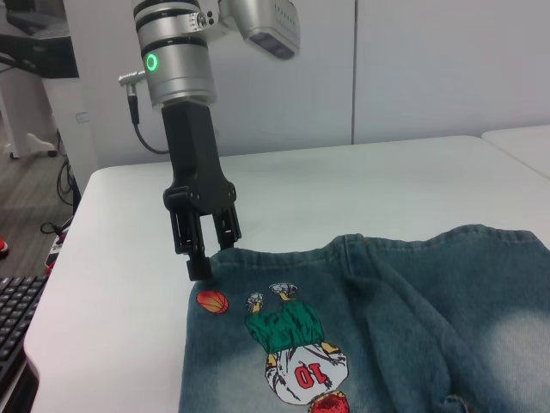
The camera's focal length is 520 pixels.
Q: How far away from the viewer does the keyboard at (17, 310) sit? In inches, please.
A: about 27.5 in
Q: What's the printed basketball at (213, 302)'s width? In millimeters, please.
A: about 25 mm
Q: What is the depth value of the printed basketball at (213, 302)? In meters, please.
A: about 0.424 m
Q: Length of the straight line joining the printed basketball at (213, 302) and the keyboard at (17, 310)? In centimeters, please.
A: about 40.6 cm
